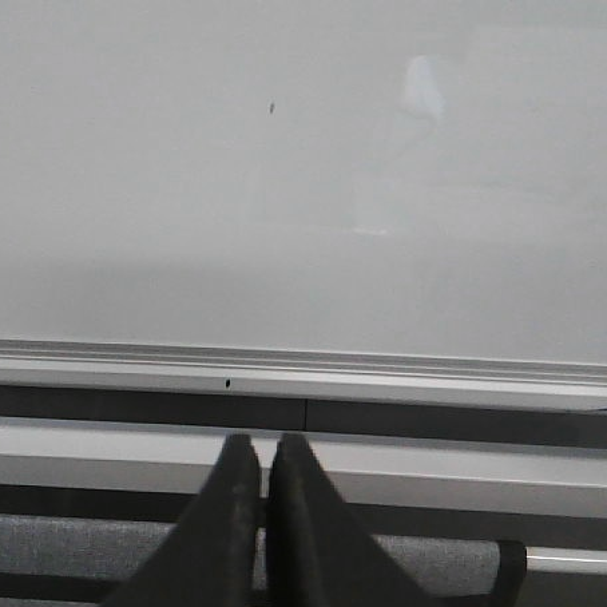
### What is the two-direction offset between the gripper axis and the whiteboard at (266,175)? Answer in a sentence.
For a straight-on approach to the whiteboard at (266,175), shift the end effector 2 millimetres to the right and 39 millimetres up.

